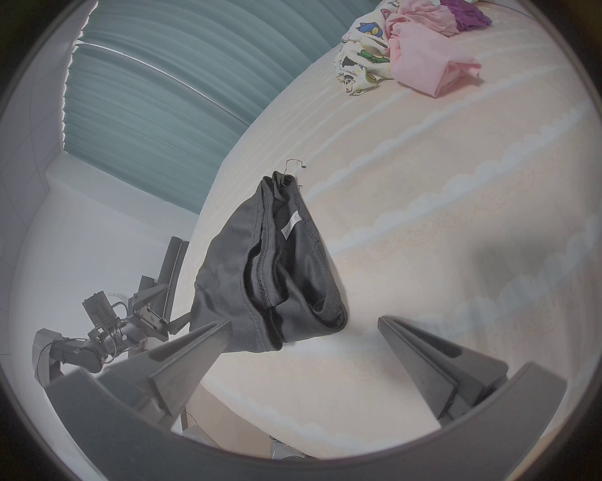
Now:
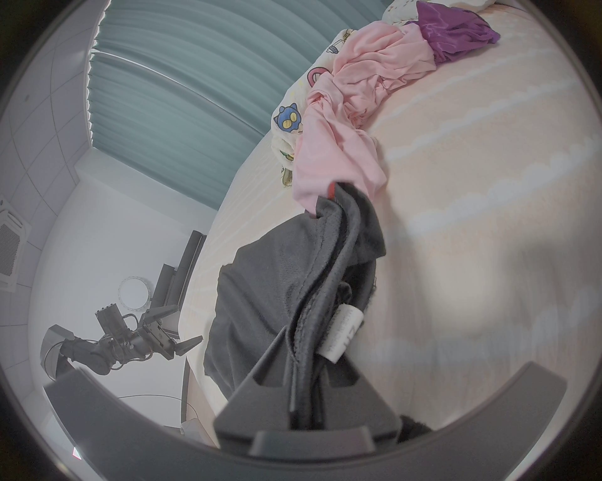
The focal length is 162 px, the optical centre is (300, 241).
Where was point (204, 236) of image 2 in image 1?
[186, 240]
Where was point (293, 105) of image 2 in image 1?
[375, 23]
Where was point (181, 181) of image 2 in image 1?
[159, 183]
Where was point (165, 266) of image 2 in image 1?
[143, 277]
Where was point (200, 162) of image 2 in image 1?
[180, 160]
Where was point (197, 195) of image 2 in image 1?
[175, 198]
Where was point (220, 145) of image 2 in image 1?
[204, 139]
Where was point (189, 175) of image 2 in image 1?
[168, 175]
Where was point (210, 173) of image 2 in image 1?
[191, 172]
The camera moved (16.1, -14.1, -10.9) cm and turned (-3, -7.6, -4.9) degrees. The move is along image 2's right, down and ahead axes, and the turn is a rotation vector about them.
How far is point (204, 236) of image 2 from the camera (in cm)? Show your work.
Same point in image 1: (186, 240)
Lens distortion: too large to triangulate
Depth ≈ 231.8 cm
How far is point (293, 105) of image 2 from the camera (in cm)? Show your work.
Same point in image 1: (375, 23)
Lens distortion: too large to triangulate
Depth ≈ 17.7 cm
